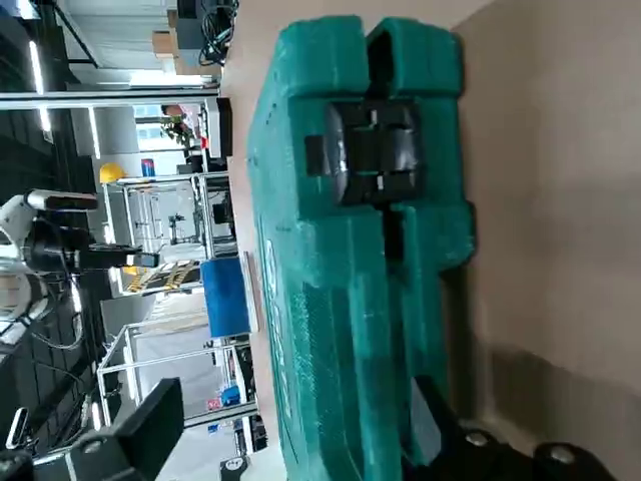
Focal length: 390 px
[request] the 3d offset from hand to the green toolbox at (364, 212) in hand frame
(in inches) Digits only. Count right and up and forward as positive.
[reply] 1.1, 2.6, 0.9
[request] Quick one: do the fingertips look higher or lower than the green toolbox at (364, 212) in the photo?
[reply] lower
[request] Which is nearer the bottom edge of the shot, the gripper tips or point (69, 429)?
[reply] point (69, 429)
